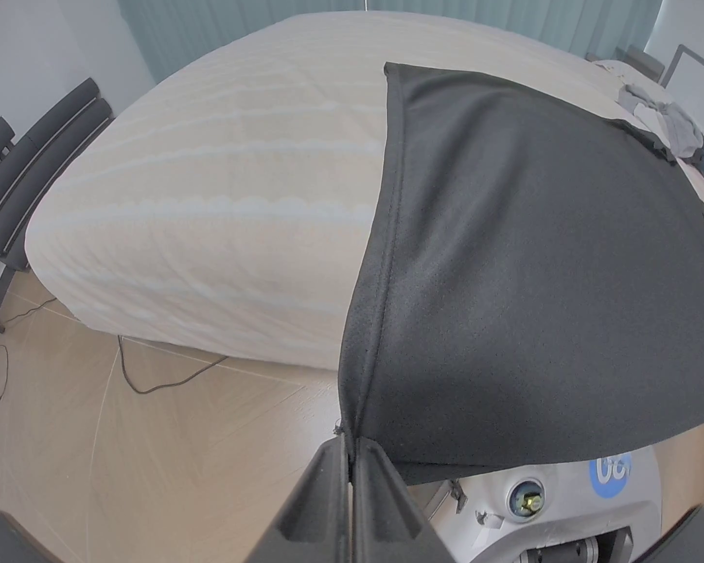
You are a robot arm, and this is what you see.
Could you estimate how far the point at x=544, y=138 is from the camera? The point at x=544, y=138 sits about 0.183 m away.
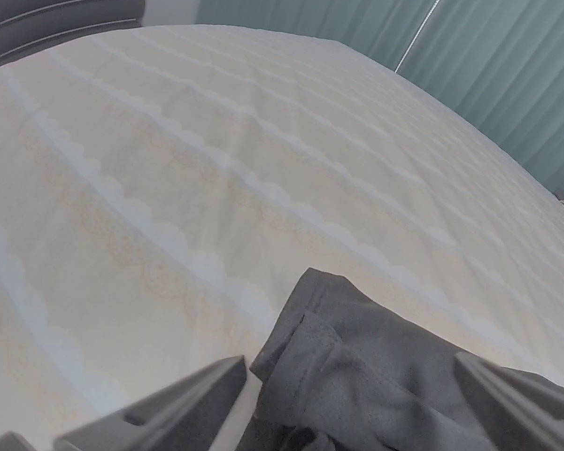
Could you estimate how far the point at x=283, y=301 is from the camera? The point at x=283, y=301 sits about 0.126 m away.
